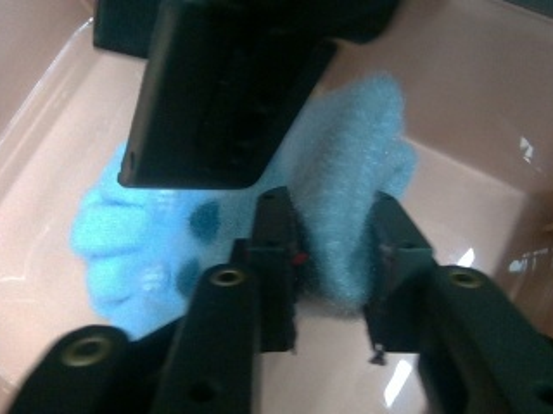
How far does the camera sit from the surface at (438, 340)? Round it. 7cm
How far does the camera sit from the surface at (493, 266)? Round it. 14cm
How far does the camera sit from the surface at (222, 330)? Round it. 6cm
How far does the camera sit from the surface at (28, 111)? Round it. 19cm
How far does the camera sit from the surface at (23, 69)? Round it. 18cm
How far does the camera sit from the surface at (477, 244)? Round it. 14cm
